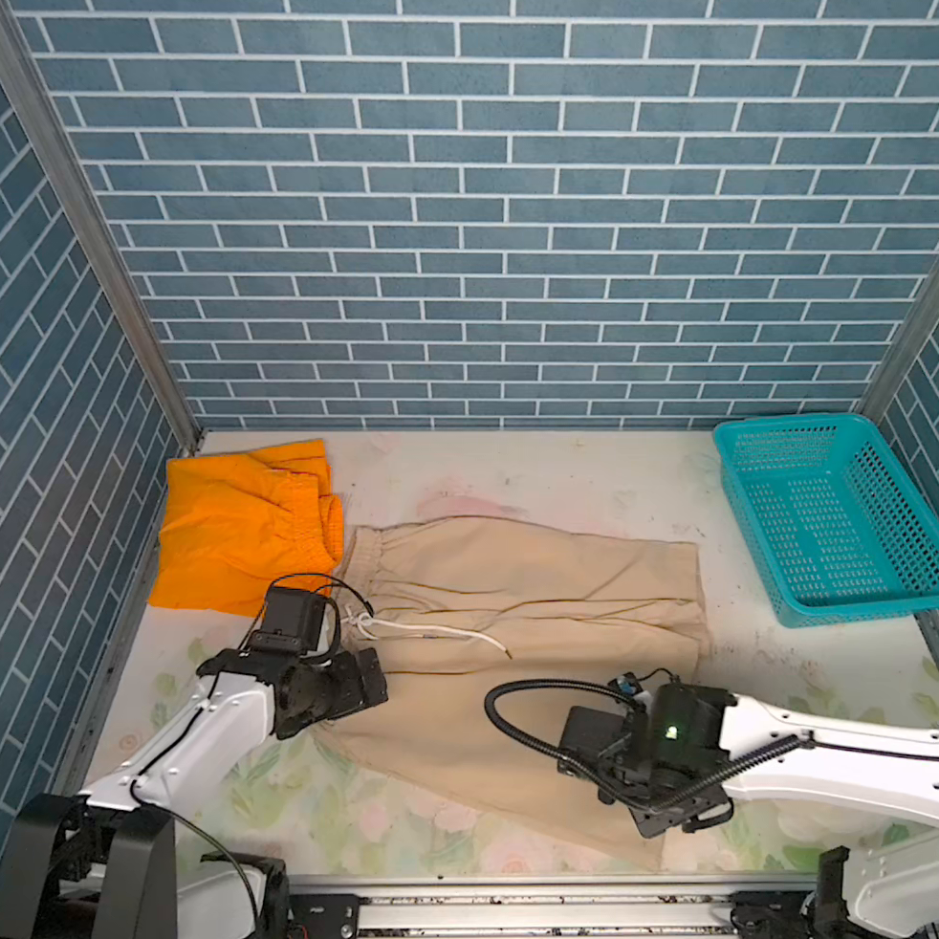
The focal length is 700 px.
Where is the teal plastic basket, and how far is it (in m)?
(835, 535), 1.107 m
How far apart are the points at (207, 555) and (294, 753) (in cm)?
31.9
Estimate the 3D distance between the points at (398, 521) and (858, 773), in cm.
77.4
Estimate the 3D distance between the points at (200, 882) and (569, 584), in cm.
60.4
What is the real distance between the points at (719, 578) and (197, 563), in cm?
77.1
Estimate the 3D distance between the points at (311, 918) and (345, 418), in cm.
78.8
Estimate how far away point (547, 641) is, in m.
0.947
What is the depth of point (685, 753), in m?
0.525
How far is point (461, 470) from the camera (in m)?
1.193
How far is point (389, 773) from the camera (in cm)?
85.8
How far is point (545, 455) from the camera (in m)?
1.226
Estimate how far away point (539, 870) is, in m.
0.797
